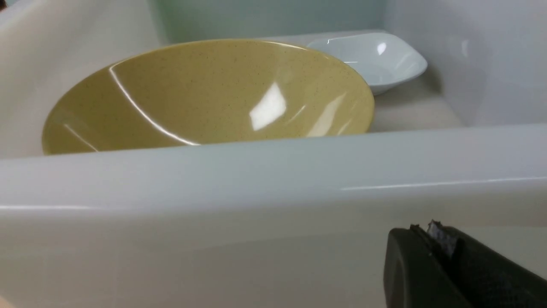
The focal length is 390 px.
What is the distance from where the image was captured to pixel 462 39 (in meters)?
0.398

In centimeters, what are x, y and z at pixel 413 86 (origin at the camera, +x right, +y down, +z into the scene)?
(16.5, -8.6, 46.0)

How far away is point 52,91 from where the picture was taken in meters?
0.280

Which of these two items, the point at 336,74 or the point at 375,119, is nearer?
the point at 336,74

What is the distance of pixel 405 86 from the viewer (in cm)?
46.1

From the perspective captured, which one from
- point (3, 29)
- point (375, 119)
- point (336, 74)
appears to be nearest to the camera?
point (3, 29)

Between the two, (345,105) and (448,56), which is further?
(448,56)

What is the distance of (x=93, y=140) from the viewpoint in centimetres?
26.8

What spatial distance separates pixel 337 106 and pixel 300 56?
0.242 ft

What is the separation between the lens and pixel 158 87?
0.327 metres

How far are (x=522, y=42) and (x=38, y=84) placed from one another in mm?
368

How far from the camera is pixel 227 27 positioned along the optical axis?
60.4 cm

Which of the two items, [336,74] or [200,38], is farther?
[200,38]

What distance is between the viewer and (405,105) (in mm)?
427

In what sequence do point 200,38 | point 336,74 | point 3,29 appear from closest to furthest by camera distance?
point 3,29
point 336,74
point 200,38

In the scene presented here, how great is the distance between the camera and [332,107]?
30.0 centimetres

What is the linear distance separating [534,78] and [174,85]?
11.48 inches

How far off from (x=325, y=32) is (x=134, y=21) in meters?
0.287

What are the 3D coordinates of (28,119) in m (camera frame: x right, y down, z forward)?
(-0.158, -0.025, 0.249)

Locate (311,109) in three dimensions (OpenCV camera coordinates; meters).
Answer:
(0.030, -0.041, 0.320)

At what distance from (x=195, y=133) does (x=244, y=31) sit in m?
0.328

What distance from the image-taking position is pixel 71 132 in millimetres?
255

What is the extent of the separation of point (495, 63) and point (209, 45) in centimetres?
25.8
